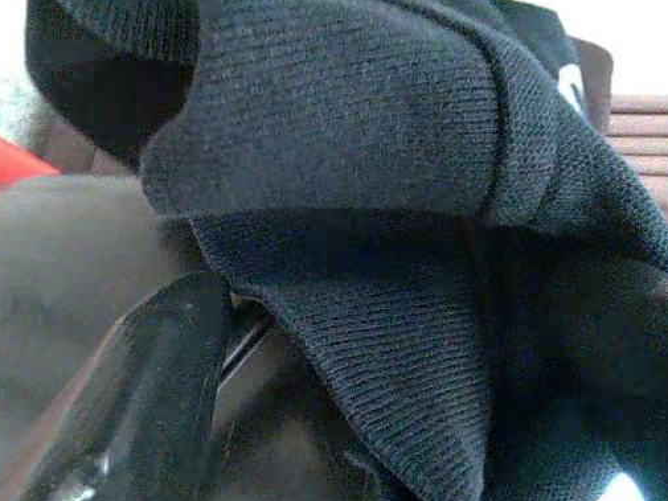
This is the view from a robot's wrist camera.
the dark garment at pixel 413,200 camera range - 0.08 metres.
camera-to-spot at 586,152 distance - 0.09 metres.
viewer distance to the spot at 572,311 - 0.09 metres.
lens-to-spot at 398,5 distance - 0.08 metres.
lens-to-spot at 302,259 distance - 0.09 metres.
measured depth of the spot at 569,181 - 0.09 metres.
